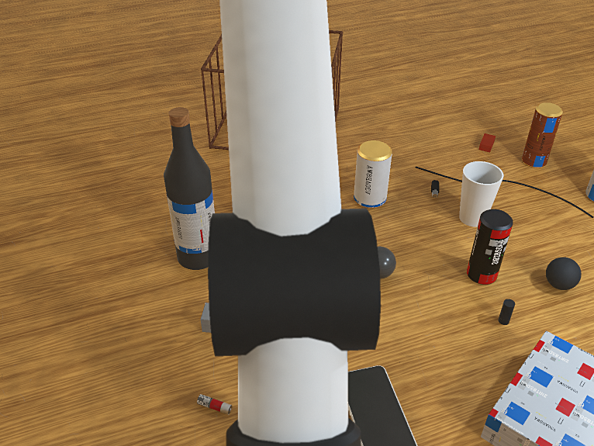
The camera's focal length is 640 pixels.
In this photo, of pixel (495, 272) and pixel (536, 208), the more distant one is pixel (536, 208).
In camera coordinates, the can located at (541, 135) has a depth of 1.33 m.
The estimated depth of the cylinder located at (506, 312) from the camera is 1.04 m.
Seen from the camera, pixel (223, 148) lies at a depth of 1.43 m.
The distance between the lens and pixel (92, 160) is 1.40 m.
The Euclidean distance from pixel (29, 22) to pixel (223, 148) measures 0.93 m.
